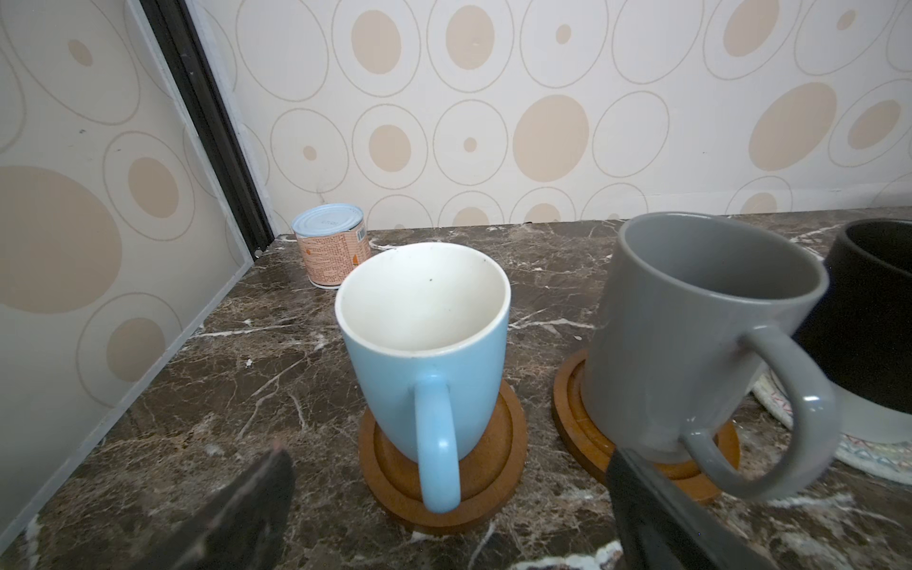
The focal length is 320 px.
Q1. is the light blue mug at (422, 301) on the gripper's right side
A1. no

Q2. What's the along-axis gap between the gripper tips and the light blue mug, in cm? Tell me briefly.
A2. Close to 11.1 centimeters.

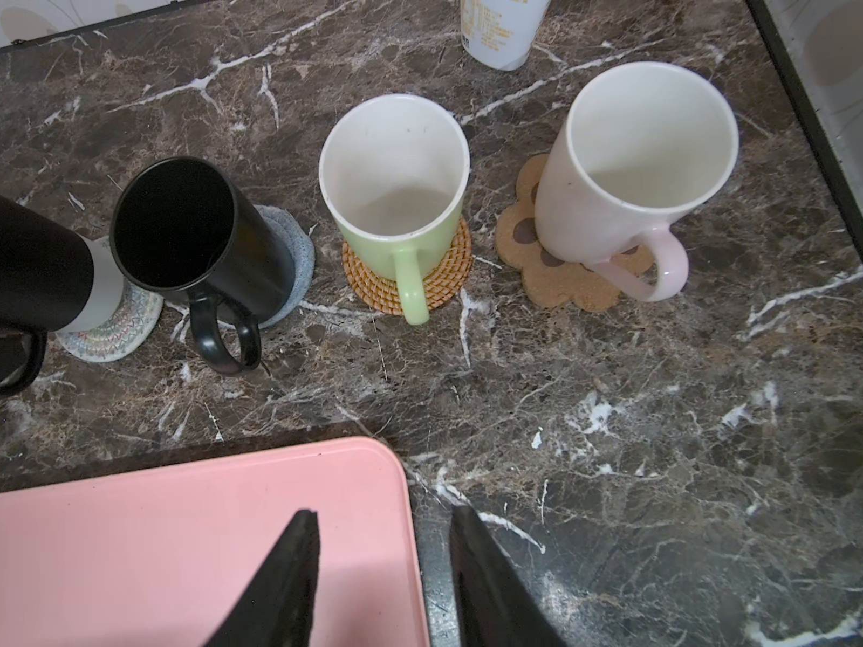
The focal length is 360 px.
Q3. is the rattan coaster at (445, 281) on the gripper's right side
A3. yes

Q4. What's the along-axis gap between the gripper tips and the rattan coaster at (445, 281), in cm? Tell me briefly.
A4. Close to 21.0 centimeters.

